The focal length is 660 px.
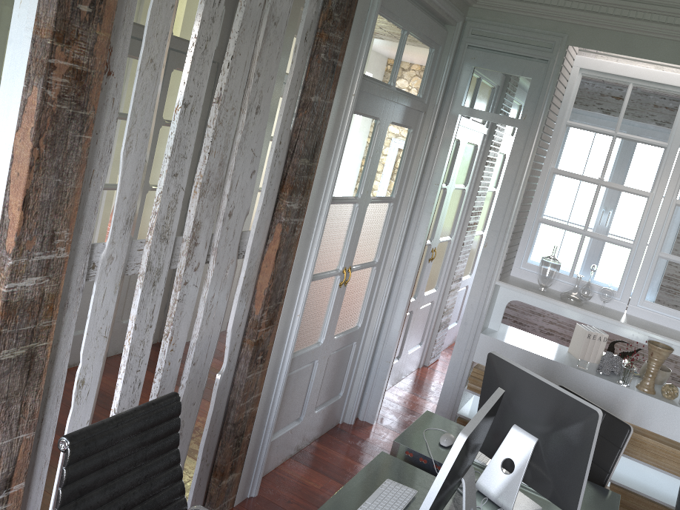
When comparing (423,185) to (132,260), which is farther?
(423,185)

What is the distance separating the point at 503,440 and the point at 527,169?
75.1 inches

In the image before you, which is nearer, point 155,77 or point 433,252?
point 155,77

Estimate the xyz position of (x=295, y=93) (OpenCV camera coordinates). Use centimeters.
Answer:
(-18, -66, 264)

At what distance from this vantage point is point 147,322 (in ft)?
7.49

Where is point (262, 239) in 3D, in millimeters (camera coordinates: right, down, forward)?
(-326, -67, 2775)

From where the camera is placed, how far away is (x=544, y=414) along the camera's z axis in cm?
233

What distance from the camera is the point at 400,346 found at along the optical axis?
201 inches

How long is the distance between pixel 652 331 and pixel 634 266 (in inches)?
18.5

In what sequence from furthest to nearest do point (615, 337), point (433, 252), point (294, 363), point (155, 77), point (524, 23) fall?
point (615, 337)
point (433, 252)
point (524, 23)
point (294, 363)
point (155, 77)

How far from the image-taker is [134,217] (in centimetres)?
206

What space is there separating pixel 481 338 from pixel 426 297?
3.97 feet

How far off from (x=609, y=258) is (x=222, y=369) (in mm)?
2539

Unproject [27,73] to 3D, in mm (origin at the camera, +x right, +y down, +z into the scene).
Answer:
(-759, -442, 1590)

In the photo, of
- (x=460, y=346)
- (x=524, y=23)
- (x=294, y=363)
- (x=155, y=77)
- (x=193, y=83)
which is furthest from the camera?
(x=460, y=346)

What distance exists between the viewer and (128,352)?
2248mm

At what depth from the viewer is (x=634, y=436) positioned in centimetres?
375

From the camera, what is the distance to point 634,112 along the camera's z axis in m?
3.92

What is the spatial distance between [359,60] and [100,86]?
1.46 meters

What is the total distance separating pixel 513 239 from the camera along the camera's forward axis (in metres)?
4.08

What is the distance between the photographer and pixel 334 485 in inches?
144

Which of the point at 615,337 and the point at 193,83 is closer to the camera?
the point at 193,83

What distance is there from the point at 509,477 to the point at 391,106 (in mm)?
1990
